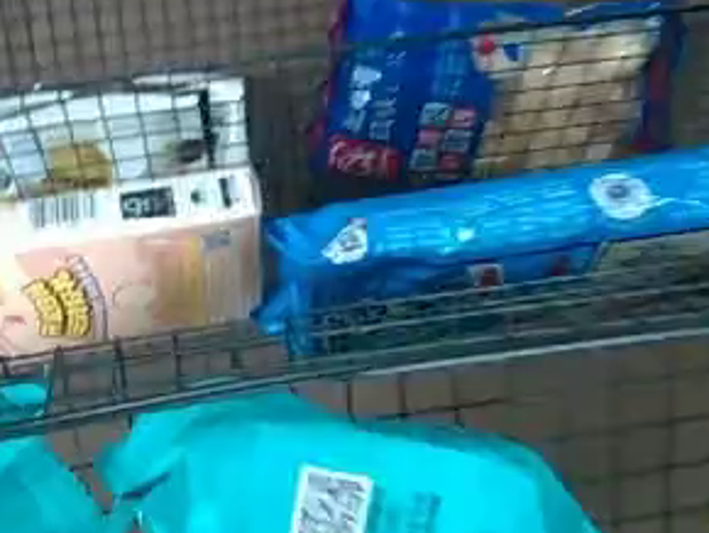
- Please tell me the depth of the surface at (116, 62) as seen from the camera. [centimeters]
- 52.2 cm
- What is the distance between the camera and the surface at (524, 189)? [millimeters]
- 388 mm
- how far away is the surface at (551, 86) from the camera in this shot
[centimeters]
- 52.3 cm
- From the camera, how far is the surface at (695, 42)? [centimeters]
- 58.5 cm
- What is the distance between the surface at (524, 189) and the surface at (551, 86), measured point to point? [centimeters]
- 15.4 cm
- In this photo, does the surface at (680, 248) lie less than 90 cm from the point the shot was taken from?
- yes
